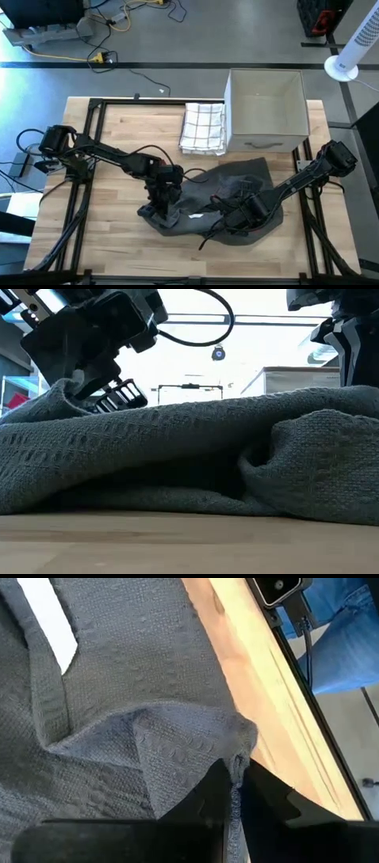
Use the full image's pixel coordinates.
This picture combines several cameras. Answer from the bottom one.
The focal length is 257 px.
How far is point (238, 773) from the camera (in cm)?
9.1
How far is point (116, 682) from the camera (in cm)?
15.0
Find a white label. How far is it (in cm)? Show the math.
Pixel: (47, 622)
Edges: (40, 626), (65, 614)
Size in the image = √((65 − 40)² + (626 − 614)²) = 28 px
True size ≈ 1.5 cm
Depth = focal length × true size / size in the image = 257 × 1.5 / 28 = 13.8 cm
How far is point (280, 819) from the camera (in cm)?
5.8
